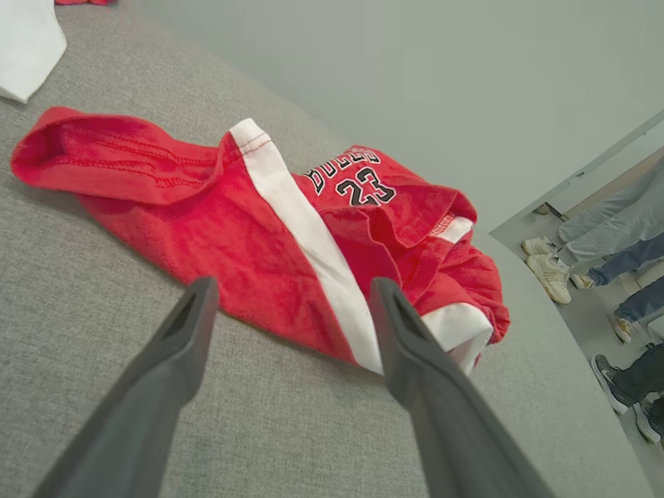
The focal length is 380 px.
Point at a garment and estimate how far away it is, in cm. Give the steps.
Location: (219, 227)
Endpoints: (34, 126), (509, 316)
Size in the image = sqrt((509 - 34)**2 + (316 - 126)**2) = 512 px
True size ~ 27.3 cm
Distance from the camera = focal length * true size / size in the image = 380 * 27.3 / 512 = 20.3 cm
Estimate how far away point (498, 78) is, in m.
0.658
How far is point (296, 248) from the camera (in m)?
0.191
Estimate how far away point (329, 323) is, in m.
0.188
